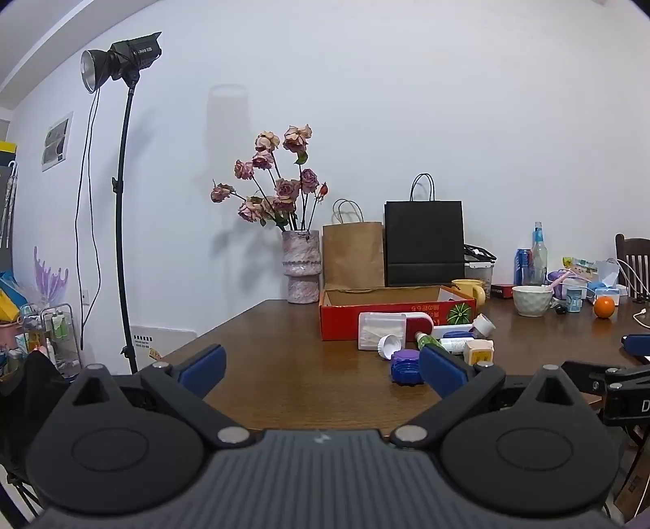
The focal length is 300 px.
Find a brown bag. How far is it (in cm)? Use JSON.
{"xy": [353, 247], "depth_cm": 100.6}
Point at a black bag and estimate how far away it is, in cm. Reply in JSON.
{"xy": [423, 252], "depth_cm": 92.0}
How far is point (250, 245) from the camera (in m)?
1.130
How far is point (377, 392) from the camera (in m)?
0.368
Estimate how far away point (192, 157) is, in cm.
114.1
